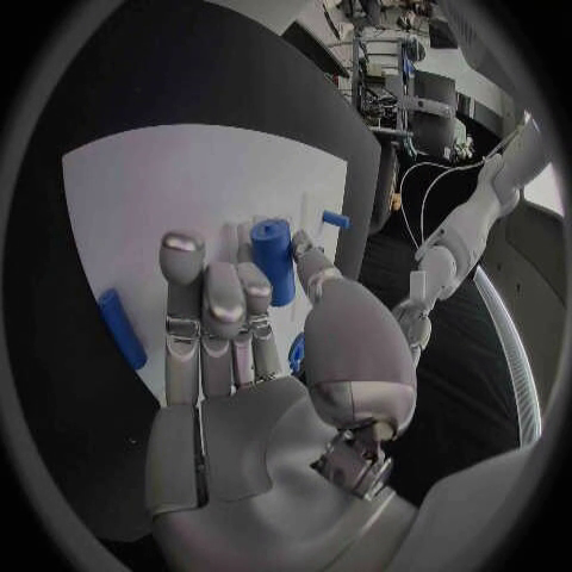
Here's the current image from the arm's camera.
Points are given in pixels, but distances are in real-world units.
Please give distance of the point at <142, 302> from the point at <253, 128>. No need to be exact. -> The distance of the point at <142, 302> from the point at <253, 128> is about 15 cm.
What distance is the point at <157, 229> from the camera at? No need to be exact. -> As far as I can tell, the point at <157, 229> is 9 cm from the camera.
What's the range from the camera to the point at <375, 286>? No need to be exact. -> The point at <375, 286> has a depth from the camera of 143 cm.
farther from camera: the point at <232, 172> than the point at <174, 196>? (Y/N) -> Y.
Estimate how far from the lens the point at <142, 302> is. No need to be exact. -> The estimated depth of the point at <142, 302> from the camera is 9 cm.
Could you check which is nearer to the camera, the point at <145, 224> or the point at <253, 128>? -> Depth-wise, of the point at <145, 224> and the point at <253, 128>, the nearer is the point at <145, 224>.
